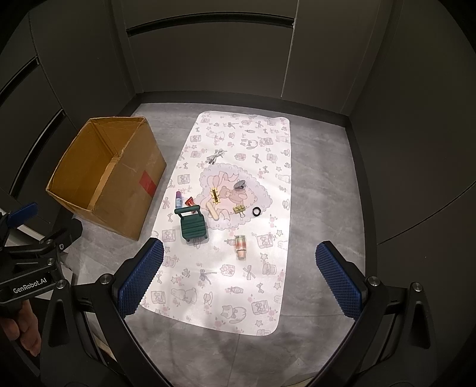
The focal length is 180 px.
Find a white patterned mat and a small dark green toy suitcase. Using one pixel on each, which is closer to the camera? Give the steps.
White patterned mat: pixel (253, 292), depth ≈ 41.6 cm
Small dark green toy suitcase: pixel (193, 226), depth ≈ 46.3 cm
Comparison: 41.6 < 46.3
Closer: white patterned mat
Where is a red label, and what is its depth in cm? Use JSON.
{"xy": [148, 182], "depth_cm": 49.6}
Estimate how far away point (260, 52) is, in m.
0.49
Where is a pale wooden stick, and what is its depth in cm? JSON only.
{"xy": [213, 210], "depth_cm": 51.9}
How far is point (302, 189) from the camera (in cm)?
56.8
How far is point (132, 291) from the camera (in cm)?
6.8
